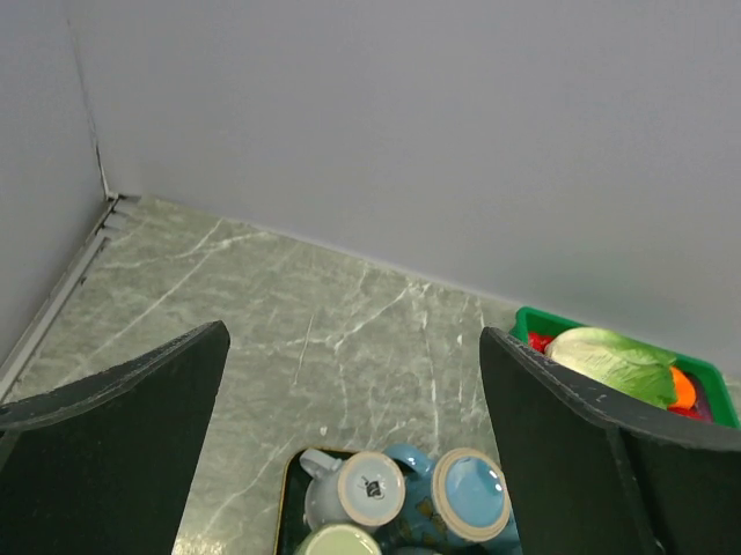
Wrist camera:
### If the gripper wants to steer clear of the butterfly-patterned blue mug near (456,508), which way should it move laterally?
left

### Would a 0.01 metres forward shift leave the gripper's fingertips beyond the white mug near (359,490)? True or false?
False

